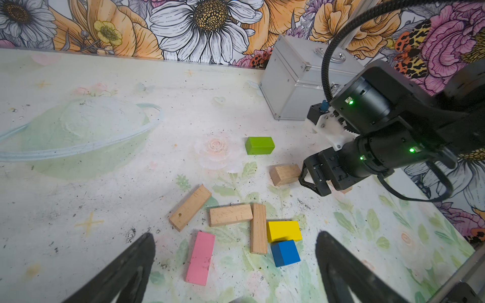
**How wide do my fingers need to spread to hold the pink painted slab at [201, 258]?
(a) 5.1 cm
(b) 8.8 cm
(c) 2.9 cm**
(c) 2.9 cm

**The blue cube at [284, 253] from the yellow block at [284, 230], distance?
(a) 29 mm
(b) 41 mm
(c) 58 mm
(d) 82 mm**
(b) 41 mm

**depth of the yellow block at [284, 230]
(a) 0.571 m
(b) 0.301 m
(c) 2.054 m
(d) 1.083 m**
(b) 0.301 m

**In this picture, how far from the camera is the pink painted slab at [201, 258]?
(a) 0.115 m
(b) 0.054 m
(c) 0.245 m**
(c) 0.245 m

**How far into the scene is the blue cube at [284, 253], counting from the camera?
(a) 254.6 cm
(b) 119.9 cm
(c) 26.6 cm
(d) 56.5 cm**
(c) 26.6 cm

